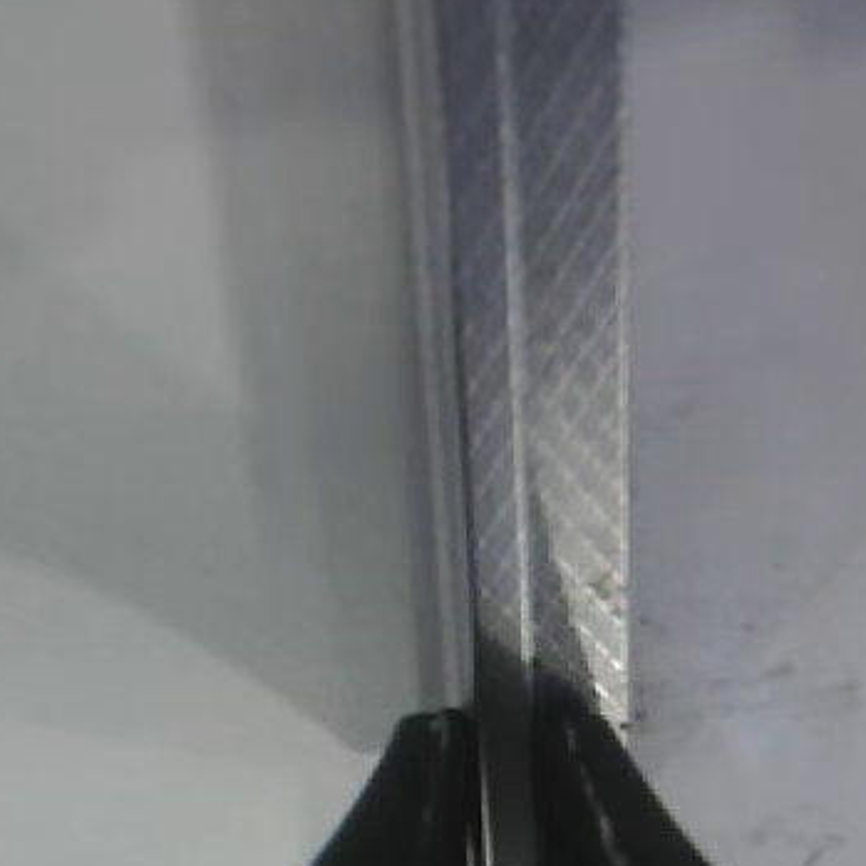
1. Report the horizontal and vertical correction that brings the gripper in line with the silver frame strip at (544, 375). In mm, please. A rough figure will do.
right 3 millimeters, then up 43 millimeters
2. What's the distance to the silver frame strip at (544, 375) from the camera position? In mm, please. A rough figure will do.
109 millimeters
